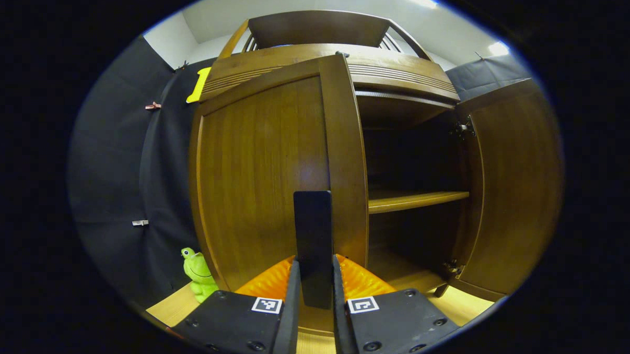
[request] Is the spot at column 195, row 122 in excess of 39 centimeters from the lens? Yes or no?
[reply] No.
[request] Is the spot at column 243, row 190 in excess of 39 centimeters from the lens? Yes or no?
[reply] No.
[request] Is the spot at column 228, row 126 in excess of 10 centimeters from the lens? Yes or no?
[reply] Yes.
[request] Is the spot at column 389, row 91 in excess of 10 centimeters from the lens? Yes or no?
[reply] Yes.
[request] Is the spot at column 324, row 240 in excess of 9 centimeters from the lens? Yes or no?
[reply] Yes.
